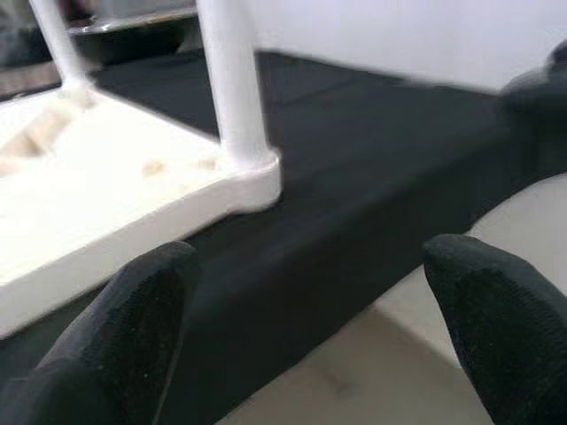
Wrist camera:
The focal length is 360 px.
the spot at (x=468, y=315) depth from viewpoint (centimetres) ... 8
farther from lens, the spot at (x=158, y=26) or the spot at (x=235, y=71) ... spot at (x=158, y=26)
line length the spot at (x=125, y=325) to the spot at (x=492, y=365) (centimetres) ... 7
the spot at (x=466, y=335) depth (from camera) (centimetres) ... 8
